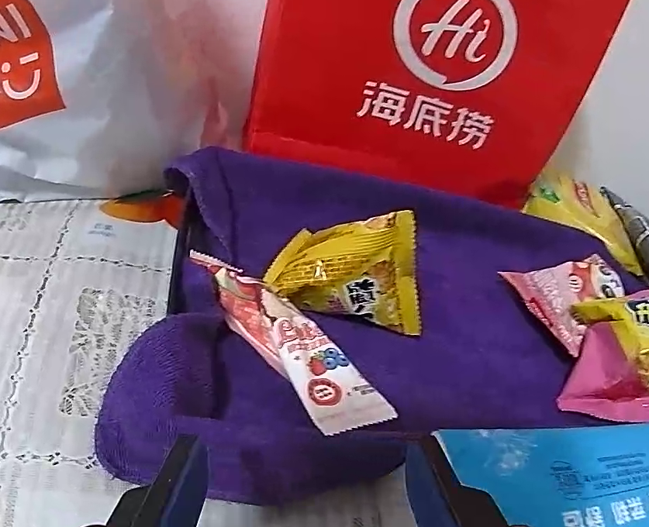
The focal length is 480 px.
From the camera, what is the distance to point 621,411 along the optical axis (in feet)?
0.79

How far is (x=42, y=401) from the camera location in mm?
173

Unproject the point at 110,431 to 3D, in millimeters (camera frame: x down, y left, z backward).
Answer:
(60, 79, -155)

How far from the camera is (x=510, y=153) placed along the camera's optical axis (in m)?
0.33

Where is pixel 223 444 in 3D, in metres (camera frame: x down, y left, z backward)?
(0.060, 0.034, -0.149)

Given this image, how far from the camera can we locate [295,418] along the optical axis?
7.84 inches

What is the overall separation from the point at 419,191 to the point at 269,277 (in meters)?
0.14

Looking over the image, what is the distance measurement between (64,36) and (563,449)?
298 millimetres

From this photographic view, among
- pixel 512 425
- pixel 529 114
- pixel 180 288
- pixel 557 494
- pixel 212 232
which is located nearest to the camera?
pixel 557 494

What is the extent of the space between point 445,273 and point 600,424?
146mm

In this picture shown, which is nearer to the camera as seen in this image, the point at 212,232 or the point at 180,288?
the point at 180,288

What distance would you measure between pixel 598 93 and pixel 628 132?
0.08 metres

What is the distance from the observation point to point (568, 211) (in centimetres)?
39.6

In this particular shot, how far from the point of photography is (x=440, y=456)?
0.323 ft

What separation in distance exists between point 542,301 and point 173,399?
242mm

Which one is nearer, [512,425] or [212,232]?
[512,425]

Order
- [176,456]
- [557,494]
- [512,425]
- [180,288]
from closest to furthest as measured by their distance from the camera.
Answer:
[176,456]
[557,494]
[180,288]
[512,425]

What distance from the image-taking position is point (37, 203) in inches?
10.66

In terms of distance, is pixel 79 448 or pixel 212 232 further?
pixel 212 232

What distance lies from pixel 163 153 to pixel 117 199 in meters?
0.04

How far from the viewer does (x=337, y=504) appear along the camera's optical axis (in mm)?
176

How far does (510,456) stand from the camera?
14.5cm

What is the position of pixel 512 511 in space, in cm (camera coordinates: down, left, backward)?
(7.7, -6.1, -12.8)
